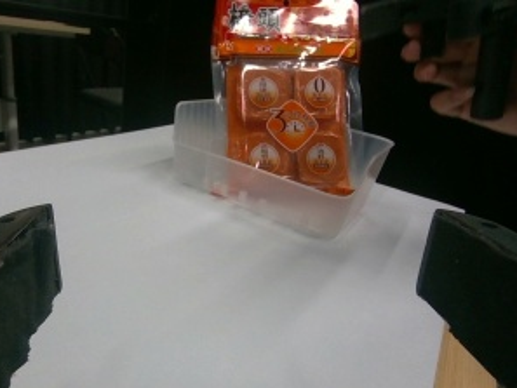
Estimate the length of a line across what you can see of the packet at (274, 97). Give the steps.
Real size ≈ 15.8 cm
Endpoints: (216, 97), (359, 97)
Size in pixels = 359 − 216 = 143 px
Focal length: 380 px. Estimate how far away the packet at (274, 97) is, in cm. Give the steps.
Depth = focal length × real size ÷ size in pixels = 380 × 15.8 ÷ 143 = 42.0 cm
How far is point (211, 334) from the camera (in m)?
0.244
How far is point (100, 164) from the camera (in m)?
0.489
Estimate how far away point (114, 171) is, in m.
0.475
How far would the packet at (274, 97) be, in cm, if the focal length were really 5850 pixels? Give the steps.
Depth = focal length × real size ÷ size in pixels = 5850 × 15.8 ÷ 143 = 646.4 cm
